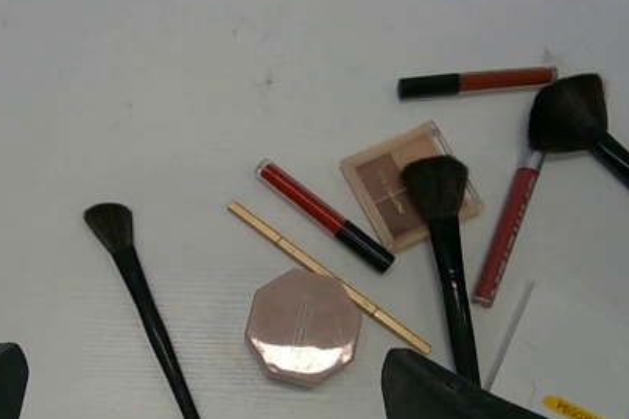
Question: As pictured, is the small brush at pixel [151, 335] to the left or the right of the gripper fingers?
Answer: left

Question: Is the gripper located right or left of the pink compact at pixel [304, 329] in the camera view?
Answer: left

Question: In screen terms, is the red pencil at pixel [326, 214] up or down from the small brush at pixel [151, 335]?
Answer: up

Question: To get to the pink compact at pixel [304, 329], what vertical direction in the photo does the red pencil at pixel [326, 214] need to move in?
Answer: down

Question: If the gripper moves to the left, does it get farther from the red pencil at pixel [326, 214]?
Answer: yes

